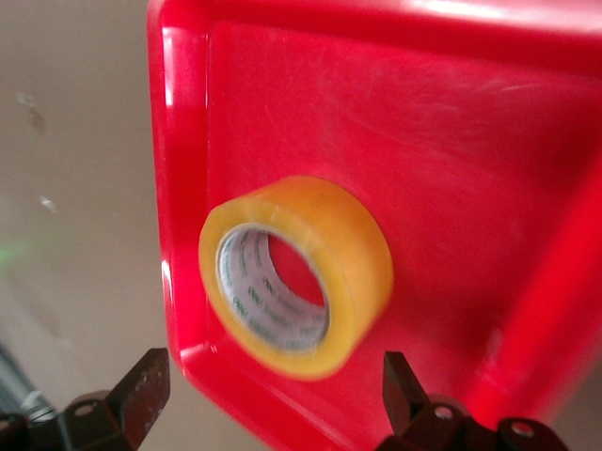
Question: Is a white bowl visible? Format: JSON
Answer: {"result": false}

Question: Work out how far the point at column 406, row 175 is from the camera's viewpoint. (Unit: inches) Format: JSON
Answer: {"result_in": 7.2}

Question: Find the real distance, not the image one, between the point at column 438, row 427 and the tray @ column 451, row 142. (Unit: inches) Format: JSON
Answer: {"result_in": 4.7}

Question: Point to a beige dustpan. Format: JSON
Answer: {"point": null}

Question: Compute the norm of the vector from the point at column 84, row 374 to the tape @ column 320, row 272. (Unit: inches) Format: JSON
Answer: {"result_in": 25.4}

